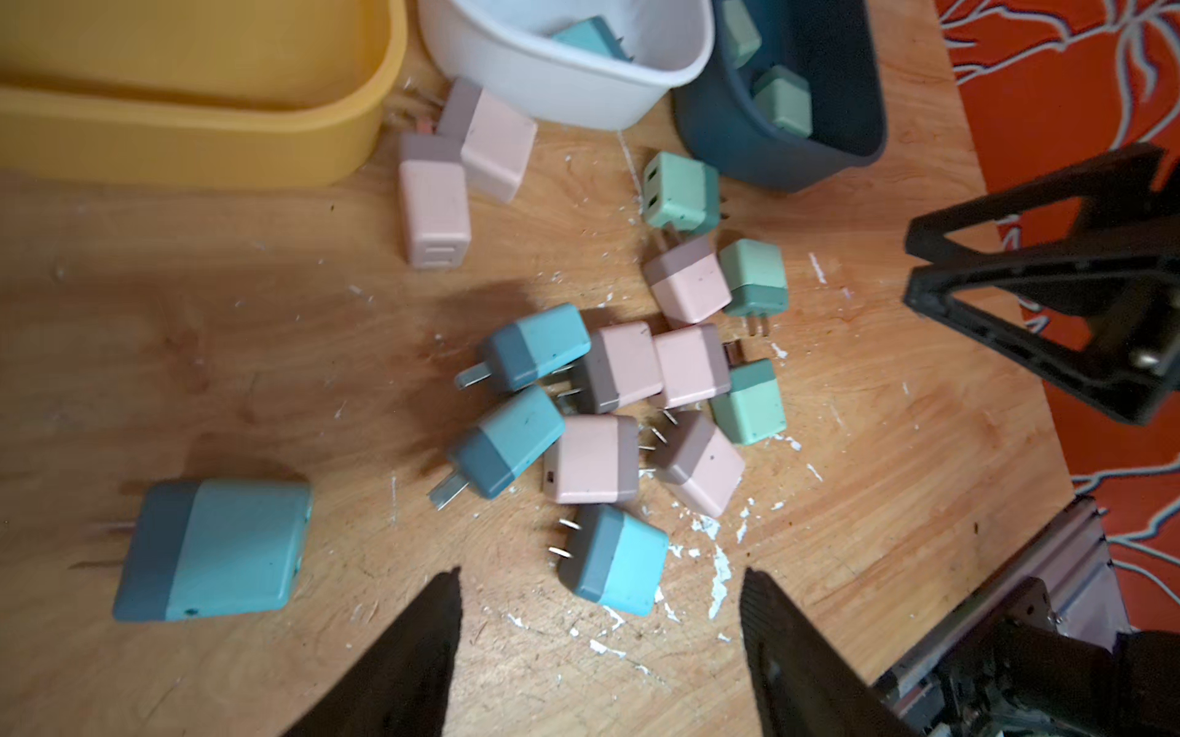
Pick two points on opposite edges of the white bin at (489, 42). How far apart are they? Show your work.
True size: about 14.2 cm
Opposite edges: (437, 64), (704, 64)
Size in pixels = 704 - 437 = 267 px
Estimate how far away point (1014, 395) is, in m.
0.471
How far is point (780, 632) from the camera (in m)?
0.075
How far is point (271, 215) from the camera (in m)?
0.184
